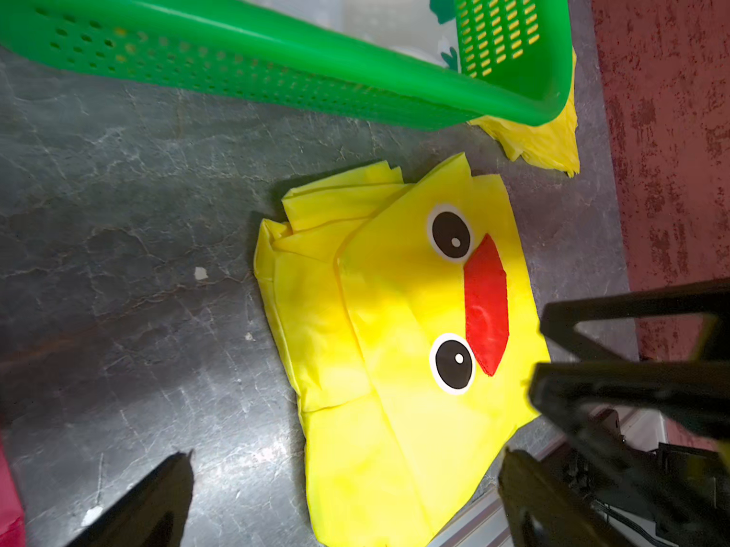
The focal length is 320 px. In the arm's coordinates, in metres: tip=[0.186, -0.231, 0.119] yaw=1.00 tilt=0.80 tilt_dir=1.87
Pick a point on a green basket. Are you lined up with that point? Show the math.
Green basket: pixel (217, 46)
Where the gripper would land if lowered straight down: (241, 395)
Error right in the image ≈ -0.038 m
Error up in the image ≈ 0.123 m
Image right, in the arm's axes = (cos(yaw), sin(yaw)) = (cos(1.00), sin(1.00)) = (0.540, 0.841)
Image up, in the arm's axes = (-sin(yaw), cos(yaw)) = (-0.841, 0.540)
Move = error right * image right + error up * image up = -0.038 * (0.540, 0.841) + 0.123 * (-0.841, 0.540) = (-0.124, 0.034) m
Target = tip + move = (0.186, -0.231) + (-0.124, 0.034) = (0.062, -0.197) m
Distance to move = sqrt((-0.124)^2 + 0.034^2) = 0.129 m
Lined up (within 0.02 m)? 0.129 >= 0.02, so no
